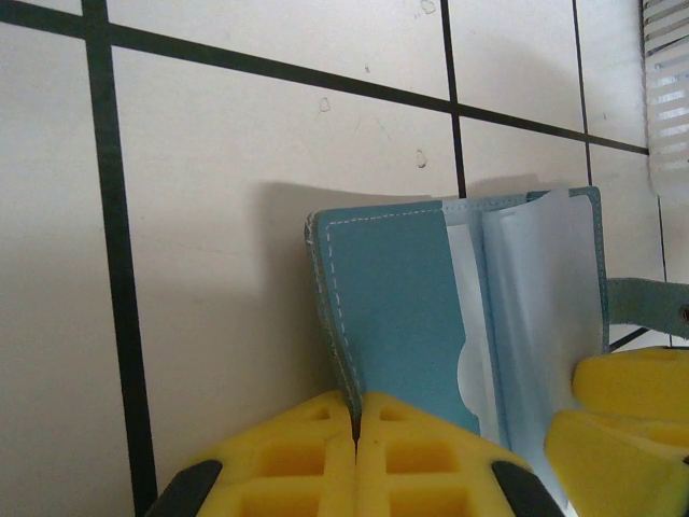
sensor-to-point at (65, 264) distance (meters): 0.068
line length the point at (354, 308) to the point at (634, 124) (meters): 0.235
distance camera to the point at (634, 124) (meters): 0.237
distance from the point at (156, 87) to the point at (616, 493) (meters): 0.132
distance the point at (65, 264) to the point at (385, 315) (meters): 0.064
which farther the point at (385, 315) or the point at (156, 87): point at (385, 315)
